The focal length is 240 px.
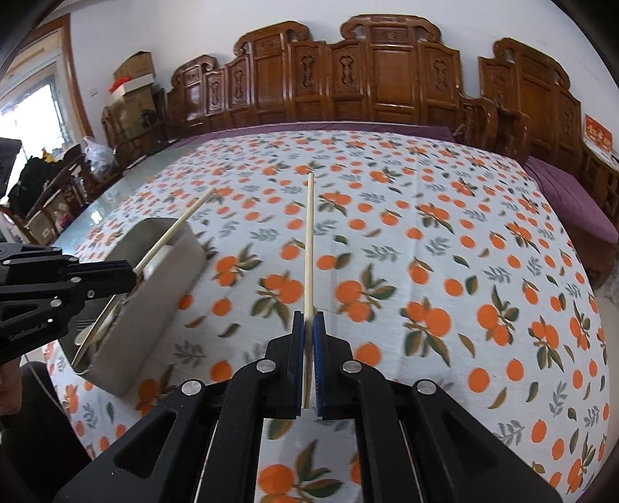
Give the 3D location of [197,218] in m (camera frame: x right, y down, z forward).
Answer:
(-0.176, -0.068, 0.347)

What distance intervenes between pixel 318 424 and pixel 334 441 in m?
0.017

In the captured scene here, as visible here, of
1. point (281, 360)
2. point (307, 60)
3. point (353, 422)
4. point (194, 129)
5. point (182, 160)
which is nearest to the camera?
point (281, 360)

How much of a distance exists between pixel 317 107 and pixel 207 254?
1177mm

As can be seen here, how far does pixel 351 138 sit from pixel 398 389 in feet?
1.860

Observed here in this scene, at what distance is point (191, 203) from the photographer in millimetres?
390

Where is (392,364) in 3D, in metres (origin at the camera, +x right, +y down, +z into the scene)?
(0.063, 0.078, 0.160)

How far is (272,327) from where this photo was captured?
197mm

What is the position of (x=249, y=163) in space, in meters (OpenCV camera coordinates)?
(-0.129, -0.214, 0.480)

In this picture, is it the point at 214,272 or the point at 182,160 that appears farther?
the point at 182,160

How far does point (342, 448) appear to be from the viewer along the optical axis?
0.122 metres

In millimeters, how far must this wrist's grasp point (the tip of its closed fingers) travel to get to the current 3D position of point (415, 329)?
101

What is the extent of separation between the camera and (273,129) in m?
1.119

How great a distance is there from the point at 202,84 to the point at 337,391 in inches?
76.35

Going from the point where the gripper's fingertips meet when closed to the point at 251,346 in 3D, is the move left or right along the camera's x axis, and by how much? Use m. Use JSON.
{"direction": "left", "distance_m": 0.049}

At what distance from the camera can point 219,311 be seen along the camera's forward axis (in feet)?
0.708

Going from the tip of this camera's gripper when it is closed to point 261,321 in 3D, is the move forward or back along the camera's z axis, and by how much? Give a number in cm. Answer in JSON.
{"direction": "forward", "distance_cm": 7.4}

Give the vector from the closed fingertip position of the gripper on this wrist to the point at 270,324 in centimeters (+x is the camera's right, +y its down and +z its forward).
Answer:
(-3.4, 1.8, 7.1)

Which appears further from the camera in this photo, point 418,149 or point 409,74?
point 409,74

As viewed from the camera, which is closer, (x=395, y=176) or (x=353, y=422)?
(x=353, y=422)

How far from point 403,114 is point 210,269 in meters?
1.163

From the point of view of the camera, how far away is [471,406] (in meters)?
0.121

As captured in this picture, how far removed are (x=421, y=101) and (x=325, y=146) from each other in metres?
0.820

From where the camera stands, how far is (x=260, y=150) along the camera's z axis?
53.6 centimetres

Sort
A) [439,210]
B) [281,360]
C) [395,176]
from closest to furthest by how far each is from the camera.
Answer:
1. [281,360]
2. [439,210]
3. [395,176]

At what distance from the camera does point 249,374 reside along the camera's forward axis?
0.073 m

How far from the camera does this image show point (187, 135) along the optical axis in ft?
5.059
